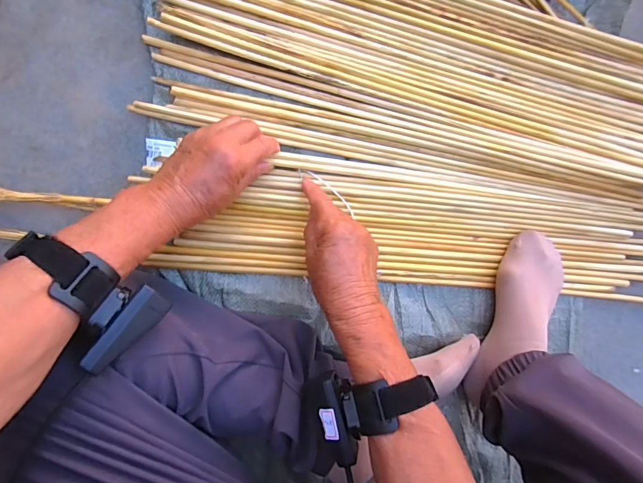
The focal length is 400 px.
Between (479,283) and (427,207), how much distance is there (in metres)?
0.107

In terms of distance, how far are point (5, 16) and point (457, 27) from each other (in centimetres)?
45.3

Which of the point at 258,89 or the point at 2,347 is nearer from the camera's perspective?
the point at 2,347

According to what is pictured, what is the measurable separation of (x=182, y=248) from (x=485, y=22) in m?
0.393

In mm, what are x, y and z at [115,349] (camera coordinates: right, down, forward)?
(-150, 77, 305)

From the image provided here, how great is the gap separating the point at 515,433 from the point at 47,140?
1.708 feet

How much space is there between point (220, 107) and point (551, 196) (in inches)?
14.75

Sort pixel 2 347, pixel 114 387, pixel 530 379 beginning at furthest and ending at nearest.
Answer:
pixel 530 379, pixel 114 387, pixel 2 347

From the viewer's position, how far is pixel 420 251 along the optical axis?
1.449ft

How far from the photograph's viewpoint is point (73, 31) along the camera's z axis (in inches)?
15.15

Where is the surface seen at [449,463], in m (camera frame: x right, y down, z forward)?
(0.090, 0.154, 0.295)

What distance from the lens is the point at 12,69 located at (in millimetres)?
382

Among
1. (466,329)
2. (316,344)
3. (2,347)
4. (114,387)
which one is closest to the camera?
(2,347)

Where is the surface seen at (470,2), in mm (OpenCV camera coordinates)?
(157, -251, 392)

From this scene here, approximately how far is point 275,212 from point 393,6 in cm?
24.7

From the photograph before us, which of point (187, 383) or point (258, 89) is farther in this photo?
point (258, 89)

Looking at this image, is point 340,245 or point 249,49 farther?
point 249,49

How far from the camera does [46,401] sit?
11.43 inches

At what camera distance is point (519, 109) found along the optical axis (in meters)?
0.419

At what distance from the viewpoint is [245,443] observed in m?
0.454

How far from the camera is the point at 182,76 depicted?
397mm

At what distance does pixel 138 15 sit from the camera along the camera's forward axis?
38.7 cm

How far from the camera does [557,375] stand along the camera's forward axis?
0.361m
